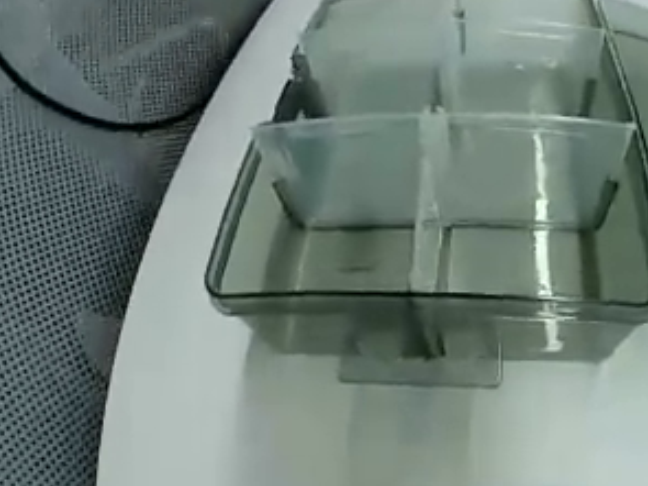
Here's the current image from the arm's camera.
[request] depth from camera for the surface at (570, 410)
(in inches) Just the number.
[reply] 4.6
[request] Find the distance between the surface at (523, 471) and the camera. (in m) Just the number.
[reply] 0.111
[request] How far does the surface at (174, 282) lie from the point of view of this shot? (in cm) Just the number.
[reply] 19.1
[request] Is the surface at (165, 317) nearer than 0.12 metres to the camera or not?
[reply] No.
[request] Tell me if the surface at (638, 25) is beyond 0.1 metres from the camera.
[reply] Yes.
